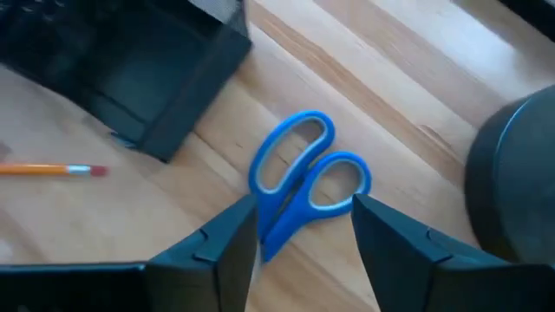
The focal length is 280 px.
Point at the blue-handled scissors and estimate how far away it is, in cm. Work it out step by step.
Position in the image: (301, 211)
Endpoints: (268, 136), (319, 219)
Apparent span = sqrt((319 - 268)^2 + (219 - 136)^2) = 97 px
Actual span: about 6.4 cm
Depth = focal length * actual span / apparent span = 280 * 6.4 / 97 = 18.5 cm
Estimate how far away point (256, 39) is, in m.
0.204
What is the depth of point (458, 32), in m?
0.209
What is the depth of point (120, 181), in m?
0.186
